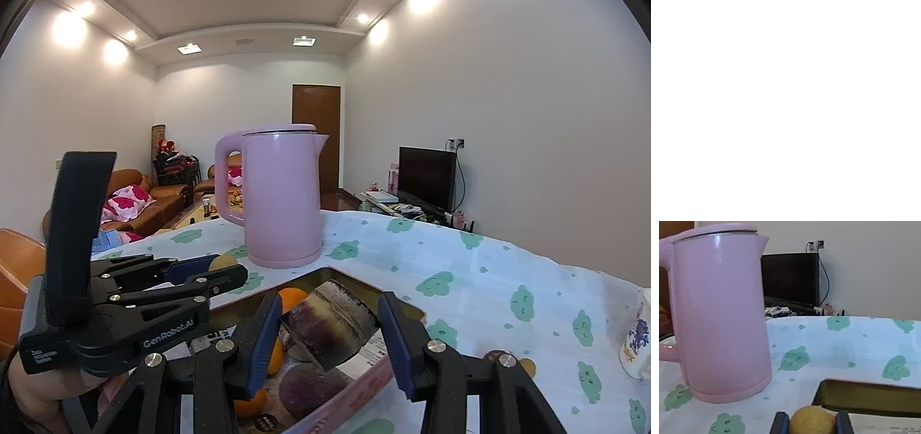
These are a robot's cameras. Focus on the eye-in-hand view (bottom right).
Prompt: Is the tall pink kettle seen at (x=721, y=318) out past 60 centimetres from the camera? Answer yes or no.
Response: No

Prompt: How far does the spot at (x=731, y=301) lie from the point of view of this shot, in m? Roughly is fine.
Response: Around 0.27 metres.

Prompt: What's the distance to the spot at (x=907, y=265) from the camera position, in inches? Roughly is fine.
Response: Maybe 52 inches.

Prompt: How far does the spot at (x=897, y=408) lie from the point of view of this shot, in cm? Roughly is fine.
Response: Approximately 24 centimetres.

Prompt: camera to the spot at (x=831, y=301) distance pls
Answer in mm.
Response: Depth: 1860 millimetres.

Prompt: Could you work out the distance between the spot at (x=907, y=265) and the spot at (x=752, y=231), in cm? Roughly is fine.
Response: Somewhere around 134 centimetres.

